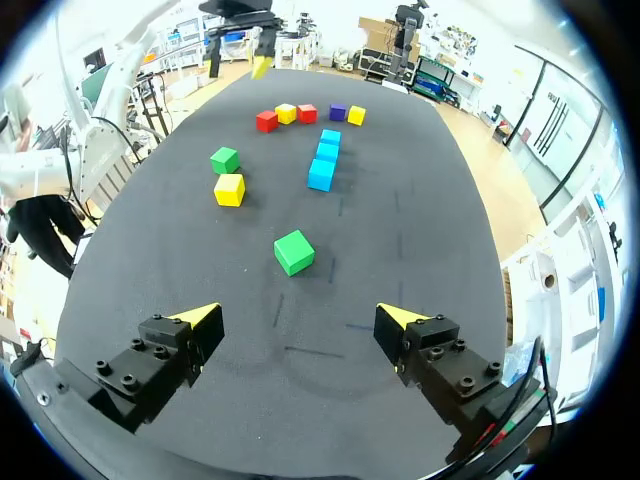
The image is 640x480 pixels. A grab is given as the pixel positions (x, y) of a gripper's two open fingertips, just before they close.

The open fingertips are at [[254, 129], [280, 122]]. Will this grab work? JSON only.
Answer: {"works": true}

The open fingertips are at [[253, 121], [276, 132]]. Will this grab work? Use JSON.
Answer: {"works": true}

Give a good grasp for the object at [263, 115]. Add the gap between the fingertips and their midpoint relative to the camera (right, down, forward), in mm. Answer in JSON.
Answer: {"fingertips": [[255, 120], [279, 130]], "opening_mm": 65, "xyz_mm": [-73, -204, 359]}

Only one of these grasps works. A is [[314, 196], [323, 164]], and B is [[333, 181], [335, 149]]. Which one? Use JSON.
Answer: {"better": "A", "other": "finger_hits_object"}

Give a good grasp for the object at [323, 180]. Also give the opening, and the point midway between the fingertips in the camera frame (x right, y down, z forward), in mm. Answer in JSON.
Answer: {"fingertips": [[302, 175], [338, 184]], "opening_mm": 52, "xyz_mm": [21, -74, 288]}

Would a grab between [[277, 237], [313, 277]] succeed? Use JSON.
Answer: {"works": true}

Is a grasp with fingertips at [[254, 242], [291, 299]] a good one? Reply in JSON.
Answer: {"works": false, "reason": "slips"}

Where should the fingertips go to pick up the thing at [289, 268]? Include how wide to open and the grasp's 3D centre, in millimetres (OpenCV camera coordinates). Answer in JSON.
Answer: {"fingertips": [[272, 269], [313, 245]], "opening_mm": 52, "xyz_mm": [-13, 26, 225]}

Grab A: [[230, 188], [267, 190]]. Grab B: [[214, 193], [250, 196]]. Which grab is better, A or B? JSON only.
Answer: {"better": "B", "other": "finger_hits_object"}

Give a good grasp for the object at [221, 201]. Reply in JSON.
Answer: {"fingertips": [[231, 215], [247, 177]]}

